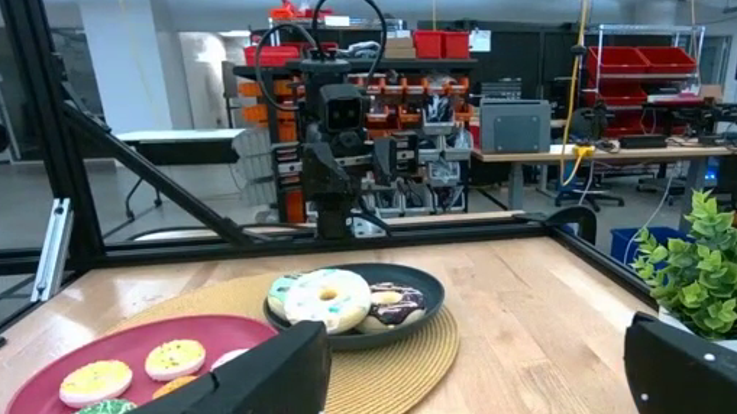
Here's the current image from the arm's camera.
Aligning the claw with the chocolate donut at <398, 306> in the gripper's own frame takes 4.5cm to the left and 16.4cm down.
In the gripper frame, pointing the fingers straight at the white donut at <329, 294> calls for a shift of 11.4cm to the left and 14.9cm down.
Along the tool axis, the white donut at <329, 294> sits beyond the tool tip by 32.7cm.
